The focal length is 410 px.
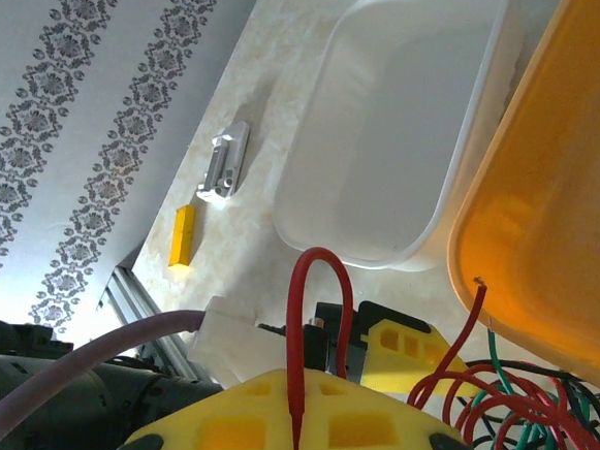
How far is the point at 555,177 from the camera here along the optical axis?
0.27 metres

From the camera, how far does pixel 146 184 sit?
71.0cm

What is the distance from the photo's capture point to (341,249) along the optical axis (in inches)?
14.73

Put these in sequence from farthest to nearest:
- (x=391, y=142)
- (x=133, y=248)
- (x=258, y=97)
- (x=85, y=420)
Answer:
(x=133, y=248) → (x=258, y=97) → (x=391, y=142) → (x=85, y=420)

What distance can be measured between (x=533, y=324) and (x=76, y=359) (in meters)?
0.24

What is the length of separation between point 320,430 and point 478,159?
245mm

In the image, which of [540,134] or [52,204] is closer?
[540,134]

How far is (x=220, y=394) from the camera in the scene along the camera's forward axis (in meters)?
0.08

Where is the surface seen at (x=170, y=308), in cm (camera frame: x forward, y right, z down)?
(55.3, -17.9, 11.5)

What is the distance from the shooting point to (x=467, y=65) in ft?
1.14

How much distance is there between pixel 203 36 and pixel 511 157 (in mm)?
593

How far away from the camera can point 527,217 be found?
0.27m

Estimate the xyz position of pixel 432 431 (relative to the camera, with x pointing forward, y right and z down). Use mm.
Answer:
(64, 21, 33)

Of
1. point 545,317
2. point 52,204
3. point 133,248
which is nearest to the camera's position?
point 545,317

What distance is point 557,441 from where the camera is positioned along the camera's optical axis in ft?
0.62

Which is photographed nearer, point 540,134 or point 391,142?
point 540,134

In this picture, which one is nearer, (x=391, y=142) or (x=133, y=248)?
(x=391, y=142)

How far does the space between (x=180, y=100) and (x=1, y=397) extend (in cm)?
65.8

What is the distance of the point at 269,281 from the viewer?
43.6 centimetres

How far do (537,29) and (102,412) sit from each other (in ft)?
1.24

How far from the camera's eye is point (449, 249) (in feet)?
0.79

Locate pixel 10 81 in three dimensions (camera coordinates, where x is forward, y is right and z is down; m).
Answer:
(0.551, -0.400, -0.199)

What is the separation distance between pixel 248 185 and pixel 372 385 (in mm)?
356
